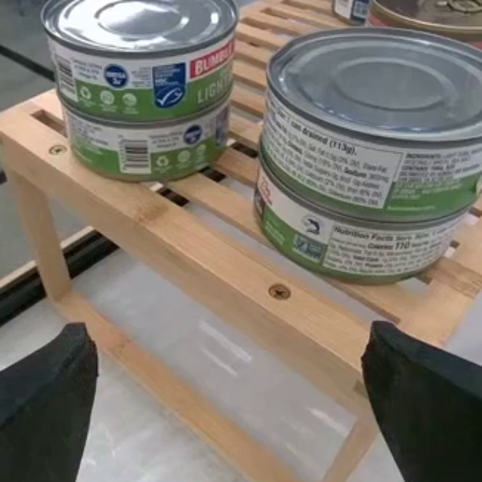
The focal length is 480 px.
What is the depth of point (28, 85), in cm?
229.0
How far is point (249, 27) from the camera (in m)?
0.35
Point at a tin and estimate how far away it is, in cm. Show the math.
Pixel: (155, 151)
Edge pixels: (70, 144), (227, 136)
Size in pixels = sqrt((227 - 70)^2 + (144 - 136)^2) = 157 px
Physical size ≈ 7.6 cm
Depth = focal length * physical size / size in pixels = 480 * 7.6 / 157 = 23.2 cm
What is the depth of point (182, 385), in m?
0.34
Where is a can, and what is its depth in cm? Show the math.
Pixel: (139, 46)
Edge pixels: (53, 59), (231, 59)
Size in pixels = 231 - 53 = 178 px
Physical size ≈ 7.4 cm
Depth = focal length * physical size / size in pixels = 480 * 7.4 / 178 = 20.0 cm
